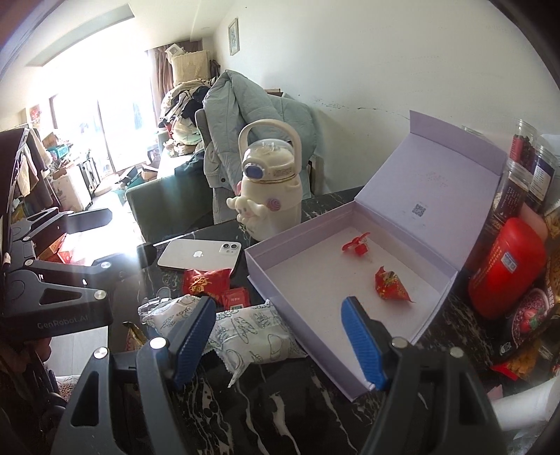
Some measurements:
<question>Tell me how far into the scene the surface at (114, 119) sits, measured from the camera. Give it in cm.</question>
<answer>234 cm</answer>
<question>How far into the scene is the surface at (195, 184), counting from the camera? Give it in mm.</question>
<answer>1024 mm</answer>
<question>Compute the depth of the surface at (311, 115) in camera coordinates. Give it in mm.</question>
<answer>883 mm</answer>
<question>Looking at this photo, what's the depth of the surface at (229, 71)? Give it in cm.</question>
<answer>72 cm</answer>
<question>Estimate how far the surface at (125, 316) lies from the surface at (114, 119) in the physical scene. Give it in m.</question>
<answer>3.89 m</answer>
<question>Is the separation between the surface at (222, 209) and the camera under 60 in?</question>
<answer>yes</answer>
